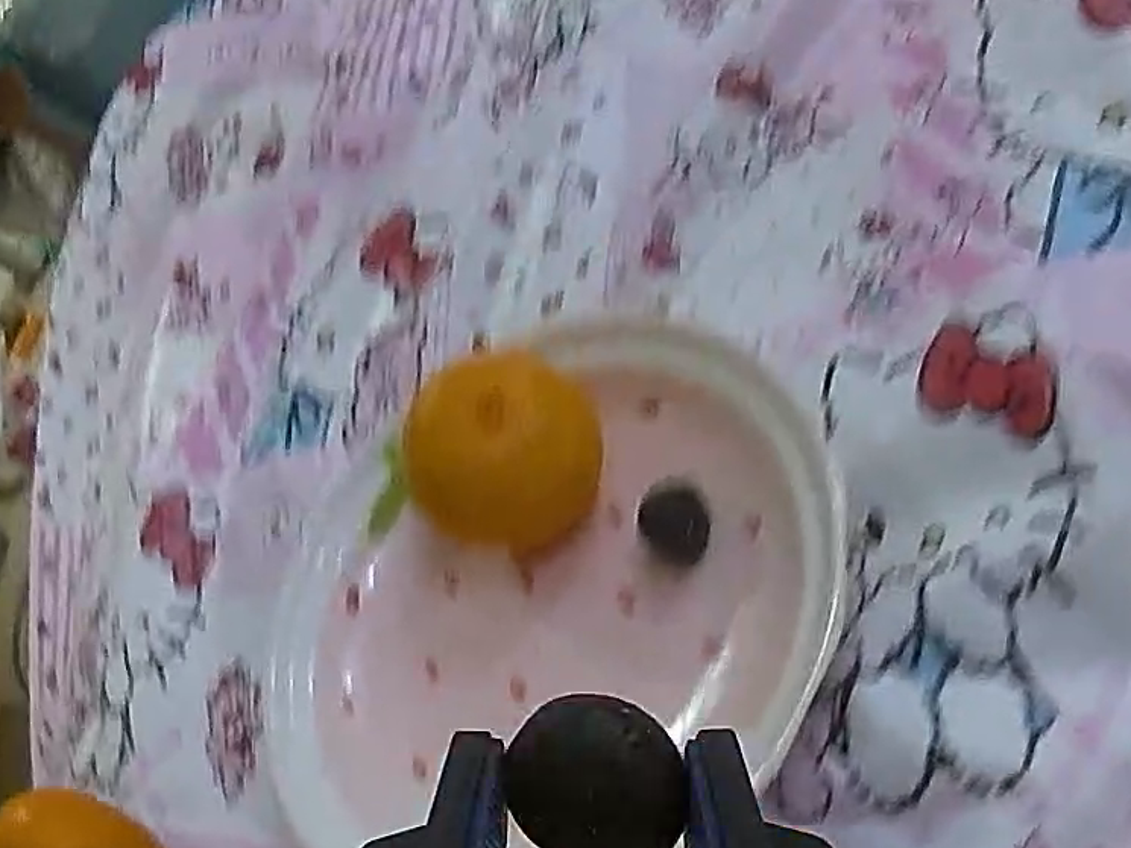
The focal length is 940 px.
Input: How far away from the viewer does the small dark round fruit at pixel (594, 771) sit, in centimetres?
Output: 11.6 cm
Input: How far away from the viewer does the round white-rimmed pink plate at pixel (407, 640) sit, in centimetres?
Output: 31.5 cm
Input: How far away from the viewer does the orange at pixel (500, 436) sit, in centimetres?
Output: 27.4 cm
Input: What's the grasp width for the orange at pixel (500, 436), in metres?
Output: 0.062 m
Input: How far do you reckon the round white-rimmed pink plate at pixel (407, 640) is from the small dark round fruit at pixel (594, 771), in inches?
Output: 8.2 in
